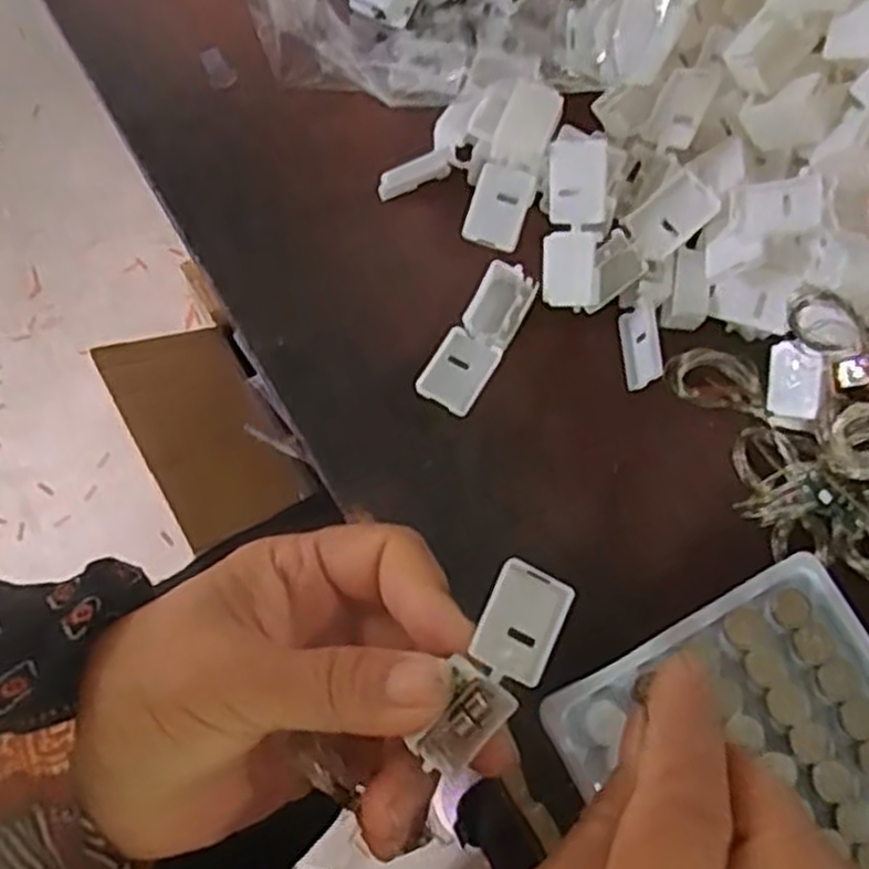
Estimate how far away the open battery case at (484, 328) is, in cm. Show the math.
Endpoints: (521, 266), (434, 402)
Physical size ≈ 5.5 cm
Size in the image = √((521 - 434)² + (402 - 266)²) = 161 px
Focal length ≈ 850 px
Distance = focal length × physical size / size in the image = 850 × 5.5 / 161 = 29.0 cm
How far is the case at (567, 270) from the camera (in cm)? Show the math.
Endpoints: (575, 229), (575, 310)
Physical size ≈ 2.8 cm
Size in the image = 310 - 229 = 81 px
Distance = focal length × physical size / size in the image = 850 × 2.8 / 81 = 29.4 cm
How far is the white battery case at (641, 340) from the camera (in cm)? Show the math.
Endpoints: (635, 306), (646, 386)
Physical size ≈ 2.8 cm
Size in the image = √((646 - 635)² + (386 - 306)²) = 81 px
Distance = focal length × physical size / size in the image = 850 × 2.8 / 81 = 29.4 cm
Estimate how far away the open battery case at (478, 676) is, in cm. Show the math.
Endpoints: (543, 571), (427, 771)
Physical size ≈ 5.9 cm
Size in the image = √((543 - 427)² + (771 - 571)²) = 231 px
Distance = focal length × physical size / size in the image = 850 × 5.9 / 231 = 21.7 cm
